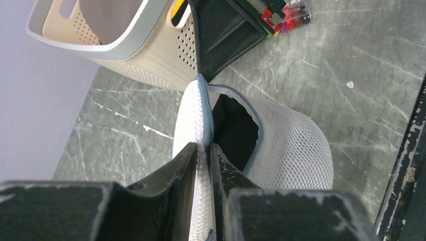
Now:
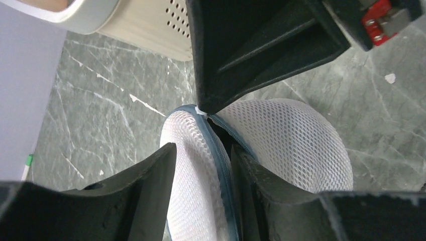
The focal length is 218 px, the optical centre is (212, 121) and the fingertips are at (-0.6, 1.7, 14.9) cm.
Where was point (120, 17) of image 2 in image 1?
[148, 49]
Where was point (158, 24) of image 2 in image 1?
[173, 56]
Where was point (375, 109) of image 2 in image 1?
[344, 108]
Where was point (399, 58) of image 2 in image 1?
[353, 70]
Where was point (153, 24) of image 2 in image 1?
[170, 57]
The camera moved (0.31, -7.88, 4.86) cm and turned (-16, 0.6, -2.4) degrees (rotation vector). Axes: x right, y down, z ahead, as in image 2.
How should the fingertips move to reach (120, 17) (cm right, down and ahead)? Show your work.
In image 1: (148, 49)
Lens distortion: small
With the camera's turn undone = (148, 49) rotated by (16, -0.6, 2.4) degrees = (141, -31)
Shift in y = -31 - 17 = -48 px
Pixels from centre = -31 - 121 = -152 px
Depth = (focal length * move down - pixels from centre * move ahead) / shift = (218 * (-7.88) - (-152) * 4.86) / (-48) = (-1717.84 - (-738.72)) / (-48) = -979.12 / (-48) = 20.4 cm
Right of the camera ~ -8.7 cm
Down from the camera ~ -9.9 cm
From the fingertips = (right, down, depth) - fingertips = (-8.7, -9.9, 20.4) - (-0.6, 1.7, 14.9) = (-8.1, -11.6, 5.5) cm
Is that point where the fingertips would close? no
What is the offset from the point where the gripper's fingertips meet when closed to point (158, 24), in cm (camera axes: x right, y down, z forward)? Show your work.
In image 1: (173, 56)
Lens distortion: small
With the camera's turn undone = (173, 56) rotated by (16, -0.6, 2.4) degrees = (170, -21)
Shift in y = -21 - 24 = -45 px
Pixels from centre = -21 - 121 = -142 px
Depth = (focal length * move down - pixels from centre * move ahead) / shift = (218 * (-7.88) - (-142) * 4.86) / (-45) = (-1717.84 - (-690.12)) / (-45) = -1027.72 / (-45) = 22.8 cm
Right of the camera ~ -5.7 cm
Down from the camera ~ -10.4 cm
From the fingertips = (right, down, depth) - fingertips = (-5.7, -10.4, 22.8) - (-0.6, 1.7, 14.9) = (-5.1, -12.1, 7.9) cm
Is that point where the fingertips would close? no
